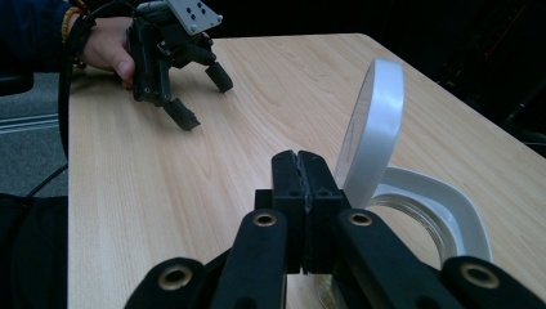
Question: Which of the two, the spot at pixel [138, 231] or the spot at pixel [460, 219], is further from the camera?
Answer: The spot at pixel [138, 231]

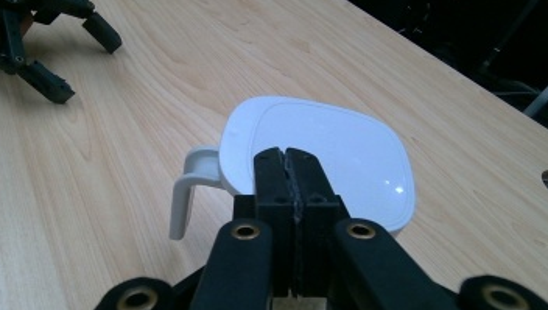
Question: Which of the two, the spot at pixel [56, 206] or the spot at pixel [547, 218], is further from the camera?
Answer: The spot at pixel [547, 218]

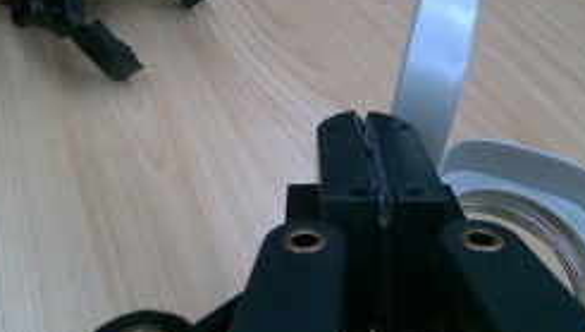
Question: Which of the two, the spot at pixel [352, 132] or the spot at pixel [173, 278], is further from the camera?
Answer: The spot at pixel [173, 278]

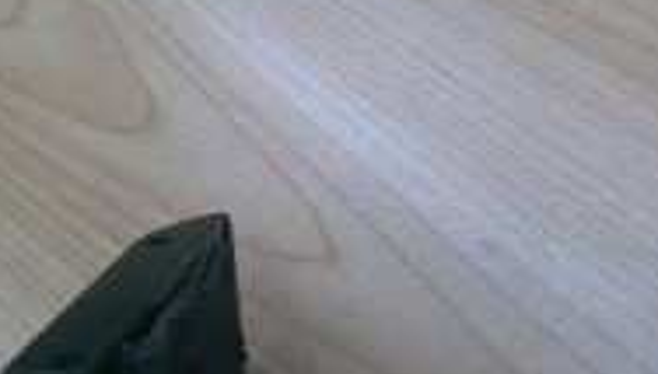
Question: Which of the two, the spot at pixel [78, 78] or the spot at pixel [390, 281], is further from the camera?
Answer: The spot at pixel [78, 78]

